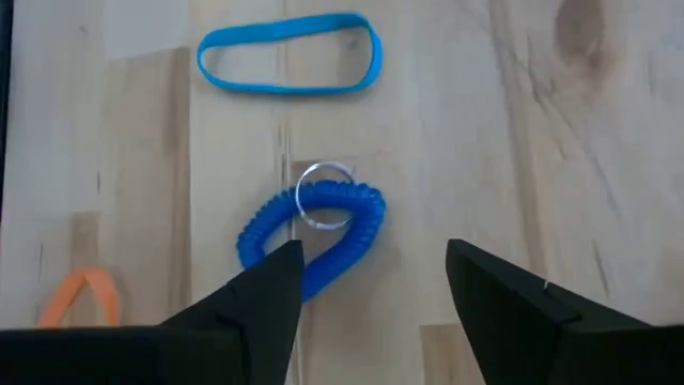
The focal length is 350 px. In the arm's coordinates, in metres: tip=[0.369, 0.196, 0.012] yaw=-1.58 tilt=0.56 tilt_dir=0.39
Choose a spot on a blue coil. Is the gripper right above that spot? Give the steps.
Blue coil: pixel (326, 194)
Going straight down, the gripper lands at: (389, 250)
Gap right in the picture ≈ -0.021 m
Gap up in the picture ≈ 0.020 m
Picture right, in the arm's axes = (cos(yaw), sin(yaw)) = (cos(-1.58), sin(-1.58)) = (-0.009, -1.000)
Picture up, in the arm's axes = (-sin(yaw), cos(yaw)) = (1.000, -0.009)
Move = gap right × picture right + gap up × picture up = -0.021 × (-0.009, -1.000) + 0.020 × (1.000, -0.009) = (0.020, 0.021) m
Goal = tip + move = (0.369, 0.196) + (0.020, 0.021) = (0.389, 0.217) m
Distance to move = √(0.020² + 0.021²) = 0.029 m
Lined up (within 0.02 m)? 0.029 ≥ 0.02, so no
